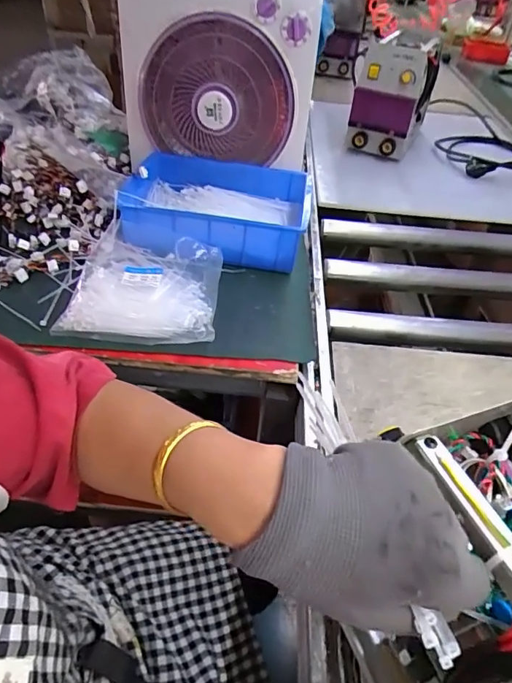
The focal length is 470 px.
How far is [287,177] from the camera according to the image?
2.666 feet

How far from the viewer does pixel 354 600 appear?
21.5 cm

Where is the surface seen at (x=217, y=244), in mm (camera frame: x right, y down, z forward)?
(-59, -150, 726)

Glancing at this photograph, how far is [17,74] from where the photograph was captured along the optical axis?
808 mm

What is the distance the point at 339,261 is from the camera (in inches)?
33.65

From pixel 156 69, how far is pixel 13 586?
0.788 meters

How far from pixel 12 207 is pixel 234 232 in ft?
1.299

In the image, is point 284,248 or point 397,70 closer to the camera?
point 284,248

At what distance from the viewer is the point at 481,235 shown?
3.250 feet

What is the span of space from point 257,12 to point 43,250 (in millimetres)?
485

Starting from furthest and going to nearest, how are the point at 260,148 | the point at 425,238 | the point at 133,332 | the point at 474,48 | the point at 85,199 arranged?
the point at 474,48 > the point at 425,238 > the point at 260,148 > the point at 85,199 > the point at 133,332

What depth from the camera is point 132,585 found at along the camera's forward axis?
0.570 metres

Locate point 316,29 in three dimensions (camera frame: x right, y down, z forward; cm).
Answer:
(8.8, -45.4, 68.6)

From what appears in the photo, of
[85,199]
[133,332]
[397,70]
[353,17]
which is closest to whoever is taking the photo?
[133,332]

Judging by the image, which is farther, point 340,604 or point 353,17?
point 353,17

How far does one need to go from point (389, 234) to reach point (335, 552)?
86.2 cm

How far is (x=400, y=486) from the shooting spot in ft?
0.743

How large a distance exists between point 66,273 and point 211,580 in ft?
1.576

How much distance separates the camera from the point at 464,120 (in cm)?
147.4

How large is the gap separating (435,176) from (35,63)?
0.890m

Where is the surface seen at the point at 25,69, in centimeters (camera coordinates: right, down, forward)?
(-40.4, -47.5, 82.4)

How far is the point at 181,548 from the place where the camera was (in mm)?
640

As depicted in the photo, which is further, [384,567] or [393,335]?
[393,335]
